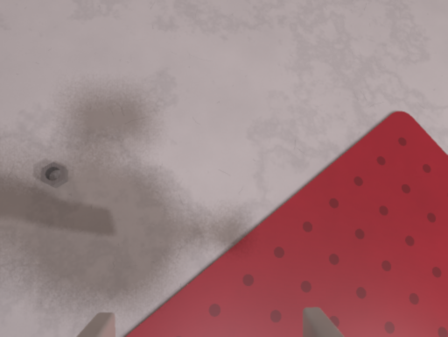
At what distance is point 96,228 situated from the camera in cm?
18.9

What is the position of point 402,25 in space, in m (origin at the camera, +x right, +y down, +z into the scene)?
(0.158, -0.126, 0.280)

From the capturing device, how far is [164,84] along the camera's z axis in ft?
0.737

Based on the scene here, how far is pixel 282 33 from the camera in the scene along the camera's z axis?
0.838ft

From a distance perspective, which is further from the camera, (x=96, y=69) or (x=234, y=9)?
(x=234, y=9)

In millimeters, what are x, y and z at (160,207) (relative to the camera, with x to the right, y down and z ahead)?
(-40, 24, 199)

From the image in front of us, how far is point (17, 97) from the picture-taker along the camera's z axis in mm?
205

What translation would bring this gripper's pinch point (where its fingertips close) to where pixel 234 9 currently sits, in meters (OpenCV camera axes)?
(0.014, -0.182, 0.145)

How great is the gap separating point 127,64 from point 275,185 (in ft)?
0.440

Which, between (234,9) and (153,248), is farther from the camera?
(234,9)

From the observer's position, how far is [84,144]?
20.3 centimetres

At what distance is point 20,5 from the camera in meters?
0.225

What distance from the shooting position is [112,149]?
20.5 cm

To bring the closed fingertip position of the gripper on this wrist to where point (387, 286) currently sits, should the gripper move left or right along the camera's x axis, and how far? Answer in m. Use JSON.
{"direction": "right", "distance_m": 0.111}

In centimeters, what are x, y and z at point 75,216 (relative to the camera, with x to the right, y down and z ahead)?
(-8.9, 2.9, 18.9)

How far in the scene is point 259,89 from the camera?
23.6 centimetres

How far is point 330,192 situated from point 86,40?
202mm

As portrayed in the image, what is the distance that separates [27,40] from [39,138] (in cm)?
7.3

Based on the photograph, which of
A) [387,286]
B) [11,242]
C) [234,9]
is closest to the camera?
[11,242]

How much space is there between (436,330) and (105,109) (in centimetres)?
25.9

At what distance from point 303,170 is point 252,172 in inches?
1.45

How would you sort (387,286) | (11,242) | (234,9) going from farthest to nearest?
(234,9) → (387,286) → (11,242)

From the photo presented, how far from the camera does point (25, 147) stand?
0.644 feet

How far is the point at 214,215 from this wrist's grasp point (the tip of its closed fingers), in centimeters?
9.7

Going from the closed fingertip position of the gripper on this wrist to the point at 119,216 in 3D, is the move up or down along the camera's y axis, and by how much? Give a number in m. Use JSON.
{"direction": "up", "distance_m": 0.025}

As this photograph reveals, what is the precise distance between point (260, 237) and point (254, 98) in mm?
100

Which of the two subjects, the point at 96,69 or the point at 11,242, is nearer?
the point at 11,242
